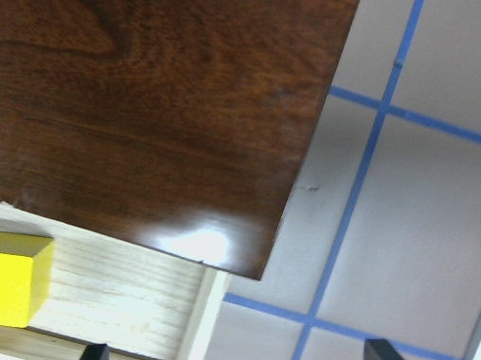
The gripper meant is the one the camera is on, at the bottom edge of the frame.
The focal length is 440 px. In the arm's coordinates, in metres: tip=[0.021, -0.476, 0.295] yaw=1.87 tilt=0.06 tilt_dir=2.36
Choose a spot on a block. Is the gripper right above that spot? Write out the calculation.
Block: at (2, 267)
Spot straight below the gripper: (213, 281)
Offset right in the picture ≈ -0.135 m
Offset up in the picture ≈ 0.003 m
Picture right, in the arm's axes = (cos(yaw), sin(yaw)) = (cos(1.87), sin(1.87)) = (-0.295, 0.956)
Picture up, in the arm's axes = (-sin(yaw), cos(yaw)) = (-0.956, -0.295)
Move = offset right · picture right + offset up · picture up = -0.135 · (-0.295, 0.956) + 0.003 · (-0.956, -0.295) = (0.037, -0.130) m
New position = tip + move = (0.021, -0.476) + (0.037, -0.130) = (0.058, -0.606) m
Length of the move = √(0.037² + (-0.130)²) = 0.135 m
Lined up (within 0.02 m)? 0.135 ≥ 0.02, so no
